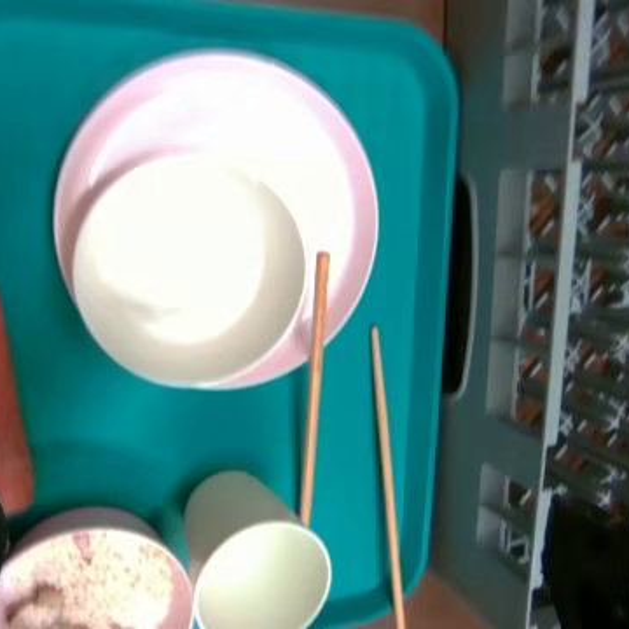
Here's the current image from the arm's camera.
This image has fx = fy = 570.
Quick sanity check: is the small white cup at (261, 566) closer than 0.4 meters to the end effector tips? yes
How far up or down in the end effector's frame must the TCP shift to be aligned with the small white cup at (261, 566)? down: 0.211 meters
